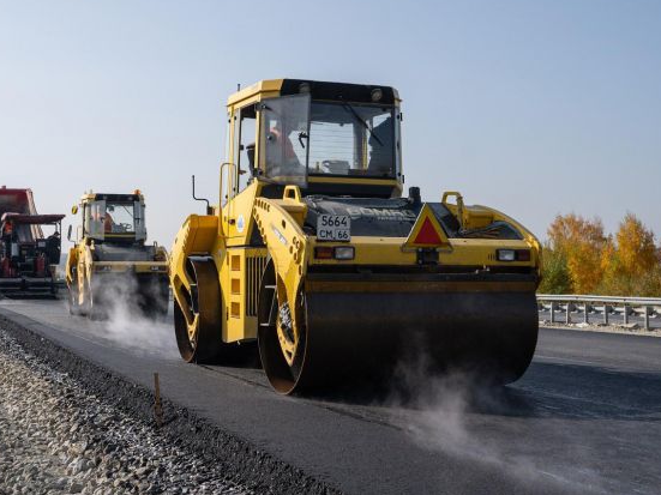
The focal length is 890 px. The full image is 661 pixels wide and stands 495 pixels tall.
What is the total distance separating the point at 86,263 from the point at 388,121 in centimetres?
1212

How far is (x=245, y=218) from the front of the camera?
9.93 meters

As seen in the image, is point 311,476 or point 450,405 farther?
point 450,405

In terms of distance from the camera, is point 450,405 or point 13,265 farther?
point 13,265

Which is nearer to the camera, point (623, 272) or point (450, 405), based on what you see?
point (450, 405)

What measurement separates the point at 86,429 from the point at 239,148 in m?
4.21

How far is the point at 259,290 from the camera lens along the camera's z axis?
30.5 feet

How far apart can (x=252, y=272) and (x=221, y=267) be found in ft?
4.13

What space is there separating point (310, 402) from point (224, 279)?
8.67 ft

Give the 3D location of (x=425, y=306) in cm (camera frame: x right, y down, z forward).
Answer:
(84, 52, 807)

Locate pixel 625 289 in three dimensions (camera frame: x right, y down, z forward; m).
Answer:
(16.28, 2.30, 50.91)

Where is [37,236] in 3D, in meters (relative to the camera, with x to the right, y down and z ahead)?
(-11.37, -0.41, 33.84)

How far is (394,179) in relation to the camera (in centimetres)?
1041

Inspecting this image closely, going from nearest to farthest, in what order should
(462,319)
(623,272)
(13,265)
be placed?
(462,319) → (13,265) → (623,272)

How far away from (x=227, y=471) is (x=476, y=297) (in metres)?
3.18

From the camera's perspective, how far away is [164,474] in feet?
20.0

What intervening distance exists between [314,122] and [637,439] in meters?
5.11

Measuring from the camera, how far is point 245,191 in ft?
33.4

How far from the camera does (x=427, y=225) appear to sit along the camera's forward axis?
818 centimetres

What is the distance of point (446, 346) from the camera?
8.19 m

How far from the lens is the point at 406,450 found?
6.33 metres

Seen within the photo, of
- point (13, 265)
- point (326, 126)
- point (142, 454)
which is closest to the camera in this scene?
point (142, 454)

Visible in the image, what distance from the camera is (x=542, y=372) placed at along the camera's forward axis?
1081cm
